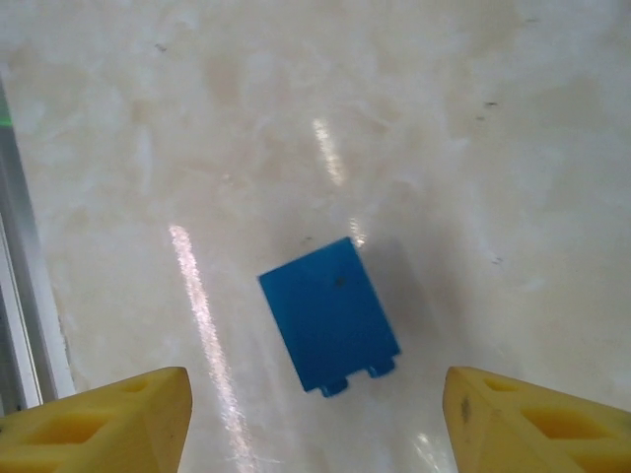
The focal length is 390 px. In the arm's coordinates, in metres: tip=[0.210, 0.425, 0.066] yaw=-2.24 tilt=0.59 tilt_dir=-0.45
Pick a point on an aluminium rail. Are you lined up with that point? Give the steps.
Aluminium rail: at (20, 296)
Going straight down, the gripper lands at: (328, 369)
Error right in the picture ≈ -0.133 m
Error up in the picture ≈ 0.022 m
Picture right, in the arm's axes = (cos(yaw), sin(yaw)) = (cos(-2.24), sin(-2.24)) = (-0.620, -0.784)
Picture up, in the arm's axes = (-sin(yaw), cos(yaw)) = (0.784, -0.620)
Move = error right × picture right + error up × picture up = -0.133 × (-0.620, -0.784) + 0.022 × (0.784, -0.620) = (0.100, 0.091) m
New position = tip + move = (0.210, 0.425) + (0.100, 0.091) = (0.310, 0.516) m
Distance to move = √(0.100² + 0.091²) = 0.135 m
Lined up (within 0.02 m)? 0.135 ≥ 0.02, so no
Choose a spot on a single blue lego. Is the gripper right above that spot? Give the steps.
Single blue lego: at (328, 315)
Going straight down, the gripper lands at: (328, 369)
Error right in the picture ≈ 0.000 m
Error up in the picture ≈ 0.016 m
Picture right, in the arm's axes = (cos(yaw), sin(yaw)) = (cos(-2.24), sin(-2.24)) = (-0.620, -0.784)
Picture up, in the arm's axes = (-sin(yaw), cos(yaw)) = (0.784, -0.620)
Move = error right × picture right + error up × picture up = 0.000 × (-0.620, -0.784) + 0.016 × (0.784, -0.620) = (0.013, -0.010) m
New position = tip + move = (0.210, 0.425) + (0.013, -0.010) = (0.223, 0.415) m
Distance to move = √(0.013² + (-0.010)²) = 0.016 m
Lined up (within 0.02 m)? 0.016 < 0.02, so yes
